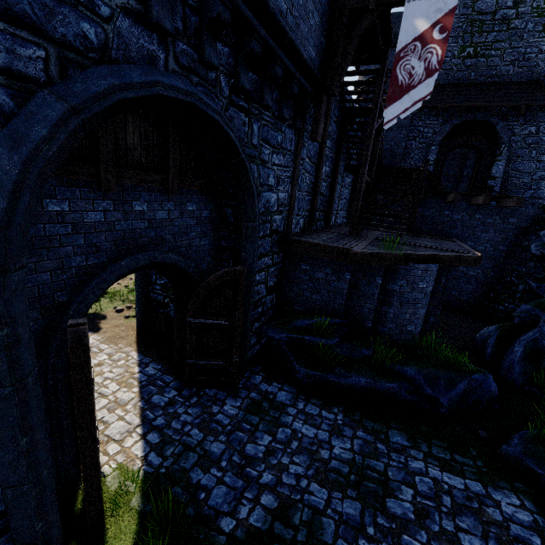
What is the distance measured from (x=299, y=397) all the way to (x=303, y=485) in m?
2.37

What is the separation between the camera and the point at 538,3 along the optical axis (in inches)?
491

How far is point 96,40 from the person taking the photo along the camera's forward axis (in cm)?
301

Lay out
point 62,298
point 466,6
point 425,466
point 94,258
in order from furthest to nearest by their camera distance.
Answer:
1. point 466,6
2. point 425,466
3. point 94,258
4. point 62,298

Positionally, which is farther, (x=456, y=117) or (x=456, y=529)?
(x=456, y=117)

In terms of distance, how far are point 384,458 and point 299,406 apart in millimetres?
2163

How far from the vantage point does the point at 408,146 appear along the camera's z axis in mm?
15773

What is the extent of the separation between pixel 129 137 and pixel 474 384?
9.73 metres

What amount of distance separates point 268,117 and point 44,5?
4666 mm

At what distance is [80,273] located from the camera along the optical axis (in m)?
4.34

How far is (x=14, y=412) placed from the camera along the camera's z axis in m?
2.87

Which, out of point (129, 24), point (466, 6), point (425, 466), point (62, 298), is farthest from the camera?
point (466, 6)

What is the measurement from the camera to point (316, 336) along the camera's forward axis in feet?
26.3

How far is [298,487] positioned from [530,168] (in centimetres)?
1780

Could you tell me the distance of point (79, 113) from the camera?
2.81 m

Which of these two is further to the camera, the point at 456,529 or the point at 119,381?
the point at 119,381

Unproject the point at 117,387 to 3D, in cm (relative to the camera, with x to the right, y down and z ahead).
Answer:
(-407, 302, 714)

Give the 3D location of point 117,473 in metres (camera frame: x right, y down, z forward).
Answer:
(-2.91, 3.75, 5.09)

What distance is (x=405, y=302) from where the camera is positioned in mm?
8758

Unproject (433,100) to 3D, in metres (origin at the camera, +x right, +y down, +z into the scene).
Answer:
(8.45, -9.08, 14.35)

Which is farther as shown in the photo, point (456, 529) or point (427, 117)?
point (427, 117)

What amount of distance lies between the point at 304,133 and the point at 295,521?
9.46 metres

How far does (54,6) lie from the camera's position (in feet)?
8.63
